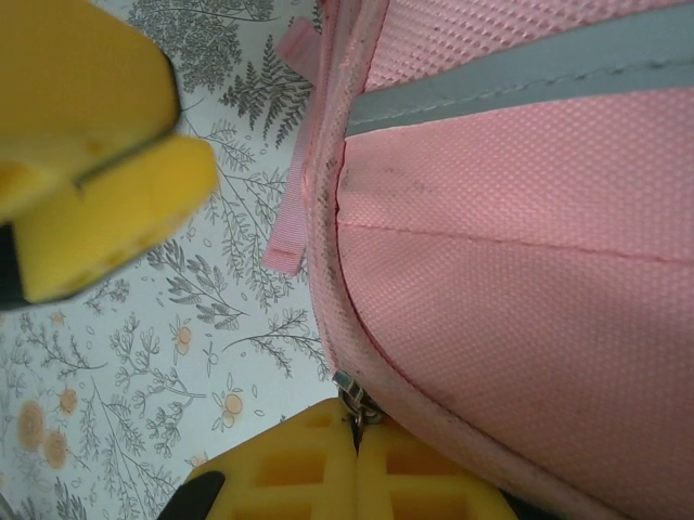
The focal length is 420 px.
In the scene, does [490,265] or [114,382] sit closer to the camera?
[490,265]

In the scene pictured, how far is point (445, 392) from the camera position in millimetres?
65

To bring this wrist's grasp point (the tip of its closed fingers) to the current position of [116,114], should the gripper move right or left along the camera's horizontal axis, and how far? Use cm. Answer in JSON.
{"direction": "left", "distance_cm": 3.8}

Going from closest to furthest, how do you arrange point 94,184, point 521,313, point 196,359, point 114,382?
point 521,313
point 94,184
point 196,359
point 114,382

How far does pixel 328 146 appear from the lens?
8.5 cm

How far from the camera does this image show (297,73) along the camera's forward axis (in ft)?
0.827

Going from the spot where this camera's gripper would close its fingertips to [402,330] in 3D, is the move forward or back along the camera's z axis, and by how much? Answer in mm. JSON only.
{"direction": "back", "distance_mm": 23}

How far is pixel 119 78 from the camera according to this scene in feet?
0.218

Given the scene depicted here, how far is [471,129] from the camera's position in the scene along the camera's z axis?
2.58 inches

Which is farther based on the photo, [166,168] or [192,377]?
[192,377]

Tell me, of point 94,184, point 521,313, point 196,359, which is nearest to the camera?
point 521,313

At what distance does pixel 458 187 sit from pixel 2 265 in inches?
4.70

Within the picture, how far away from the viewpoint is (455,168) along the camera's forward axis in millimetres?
66

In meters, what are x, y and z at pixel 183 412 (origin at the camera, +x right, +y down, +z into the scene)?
(-0.105, 0.096, 0.265)

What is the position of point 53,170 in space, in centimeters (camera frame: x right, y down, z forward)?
(-4.6, -1.4, 6.5)

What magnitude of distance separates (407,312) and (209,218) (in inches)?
9.01

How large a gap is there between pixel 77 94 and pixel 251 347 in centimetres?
20.1

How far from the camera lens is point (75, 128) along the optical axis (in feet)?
0.197

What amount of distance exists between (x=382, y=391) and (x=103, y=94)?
6.4 cm

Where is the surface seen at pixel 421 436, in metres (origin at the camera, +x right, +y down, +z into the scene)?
(0.012, 0.029, 0.070)

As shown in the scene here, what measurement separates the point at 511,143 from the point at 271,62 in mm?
240

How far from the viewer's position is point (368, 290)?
0.076 meters

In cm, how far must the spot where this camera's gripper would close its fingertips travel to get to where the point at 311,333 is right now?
13.7

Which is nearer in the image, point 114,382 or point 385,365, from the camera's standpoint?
point 385,365

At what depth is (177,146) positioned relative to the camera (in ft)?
0.391

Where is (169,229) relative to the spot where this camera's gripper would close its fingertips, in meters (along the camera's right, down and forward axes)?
(-0.056, -0.045, 0.035)

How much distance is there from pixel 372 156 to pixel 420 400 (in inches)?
1.72
